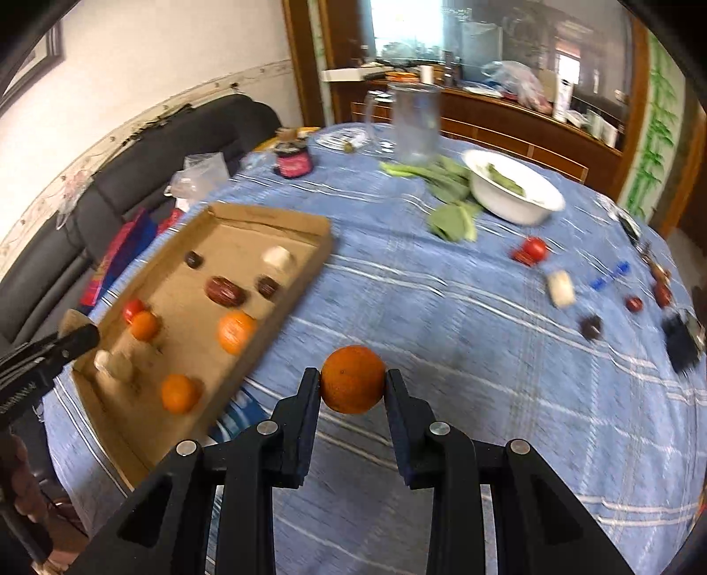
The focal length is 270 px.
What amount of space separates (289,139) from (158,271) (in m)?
0.279

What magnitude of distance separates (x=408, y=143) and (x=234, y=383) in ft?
1.309

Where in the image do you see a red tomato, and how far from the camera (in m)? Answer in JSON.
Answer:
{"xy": [535, 249], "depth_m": 0.248}

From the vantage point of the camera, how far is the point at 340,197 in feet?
1.189

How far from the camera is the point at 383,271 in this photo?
0.882ft

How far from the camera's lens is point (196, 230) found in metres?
0.325

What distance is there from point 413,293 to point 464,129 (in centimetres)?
81.5

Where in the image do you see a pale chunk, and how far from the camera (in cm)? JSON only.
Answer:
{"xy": [277, 258], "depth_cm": 26.8}

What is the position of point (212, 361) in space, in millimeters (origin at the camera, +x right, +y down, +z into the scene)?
(-124, 51, 219)

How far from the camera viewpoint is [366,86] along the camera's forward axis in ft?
2.742

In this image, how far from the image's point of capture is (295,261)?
287mm

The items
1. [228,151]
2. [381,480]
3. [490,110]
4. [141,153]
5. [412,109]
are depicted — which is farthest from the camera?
[228,151]

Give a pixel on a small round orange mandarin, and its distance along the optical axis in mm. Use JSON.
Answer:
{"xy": [352, 379], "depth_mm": 107}

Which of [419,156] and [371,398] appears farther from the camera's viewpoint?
[419,156]

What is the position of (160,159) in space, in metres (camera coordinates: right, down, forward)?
(-0.783, -0.602, 0.799)

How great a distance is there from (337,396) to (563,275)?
0.836 ft

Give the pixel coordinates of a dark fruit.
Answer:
[591,326]

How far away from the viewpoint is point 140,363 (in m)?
0.222

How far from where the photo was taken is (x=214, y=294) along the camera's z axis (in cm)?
24.3

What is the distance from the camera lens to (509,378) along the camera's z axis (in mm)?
187

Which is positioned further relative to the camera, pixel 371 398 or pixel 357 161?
pixel 357 161
